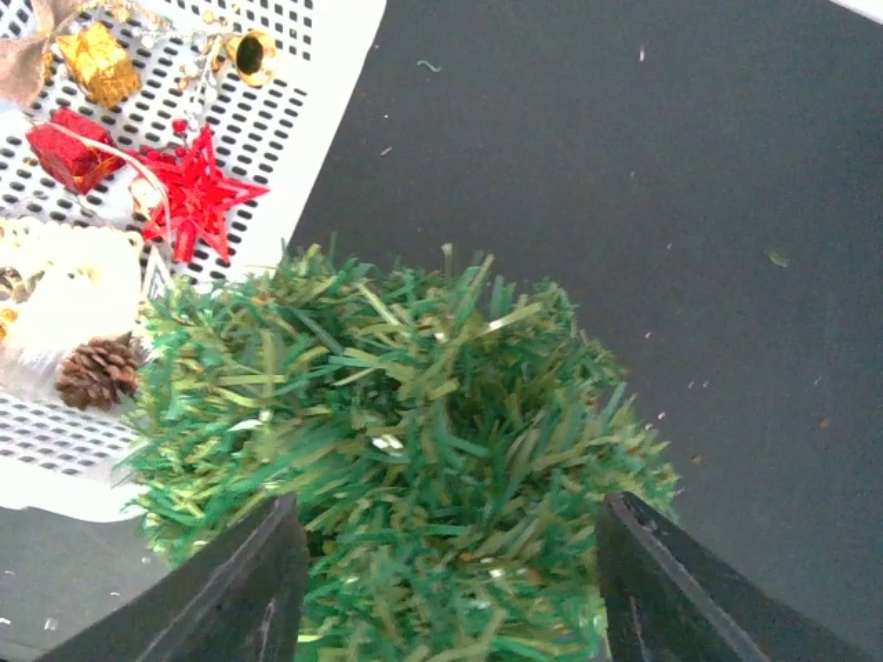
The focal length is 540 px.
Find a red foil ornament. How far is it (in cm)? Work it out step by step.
Location: (200, 192)
Opposite edges: (143, 149), (227, 235)
Apparent size = sqrt((227 - 143)^2 + (235 - 149)^2) = 120 px
Physical size: about 8.2 cm
Distance = focal length * physical size / apparent size = 540 * 8.2 / 120 = 36.9 cm
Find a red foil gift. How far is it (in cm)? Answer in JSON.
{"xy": [75, 164], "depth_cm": 32.7}
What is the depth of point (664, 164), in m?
0.450
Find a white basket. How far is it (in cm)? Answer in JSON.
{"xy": [273, 130], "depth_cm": 39.3}
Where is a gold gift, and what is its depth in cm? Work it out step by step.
Location: (100, 62)
Opposite edges: (74, 78), (124, 48)
Apparent size = sqrt((124 - 74)^2 + (78 - 48)^2) = 58 px
Physical size: about 3.7 cm
Distance = focal length * physical size / apparent size = 540 * 3.7 / 58 = 34.4 cm
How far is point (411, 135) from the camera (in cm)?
41.6
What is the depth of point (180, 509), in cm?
14.3
